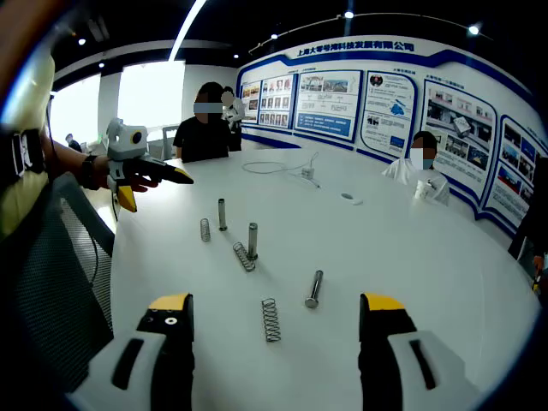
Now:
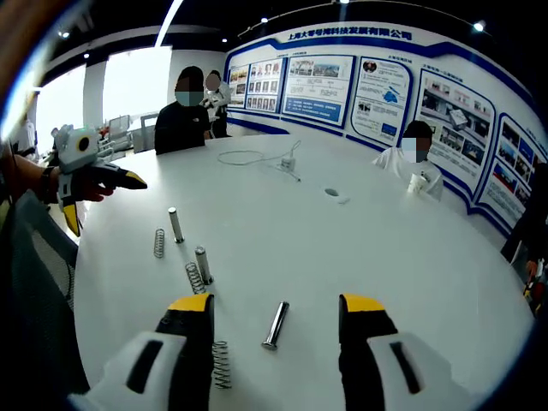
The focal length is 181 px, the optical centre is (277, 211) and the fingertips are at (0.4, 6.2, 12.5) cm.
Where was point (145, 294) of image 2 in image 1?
[194, 270]
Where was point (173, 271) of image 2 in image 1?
[219, 252]
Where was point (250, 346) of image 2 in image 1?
[294, 303]
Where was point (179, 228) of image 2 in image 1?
[224, 216]
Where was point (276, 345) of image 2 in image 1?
[317, 301]
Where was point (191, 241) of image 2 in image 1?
[233, 229]
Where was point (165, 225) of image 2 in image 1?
[207, 217]
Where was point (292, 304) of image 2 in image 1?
[324, 273]
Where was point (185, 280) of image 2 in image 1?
[233, 257]
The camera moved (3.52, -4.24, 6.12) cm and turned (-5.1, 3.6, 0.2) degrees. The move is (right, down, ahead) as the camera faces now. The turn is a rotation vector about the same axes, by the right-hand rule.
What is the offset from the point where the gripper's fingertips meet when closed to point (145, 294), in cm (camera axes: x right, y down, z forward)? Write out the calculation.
In image 1: (194, 270)
Lens distortion: too large to triangulate
Depth by eye ≈ 16.2 cm
Right of the camera ≈ -16.4 cm
Down from the camera ≈ 10.4 cm
Offset = (right, down, depth) - fingertips = (-16.4, 10.4, 16.2) - (0.4, 6.2, 12.5) = (-16.8, 4.2, 3.7) cm
Would the fingertips close on that exact spot? no
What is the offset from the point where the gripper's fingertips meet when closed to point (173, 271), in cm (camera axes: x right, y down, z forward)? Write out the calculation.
In image 1: (219, 252)
Lens distortion: too large to triangulate
Depth by eye ≈ 20.4 cm
Right of the camera ≈ -13.9 cm
Down from the camera ≈ 8.0 cm
Offset = (right, down, depth) - fingertips = (-13.9, 8.0, 20.4) - (0.4, 6.2, 12.5) = (-14.3, 1.8, 7.9) cm
Would the fingertips close on that exact spot? no
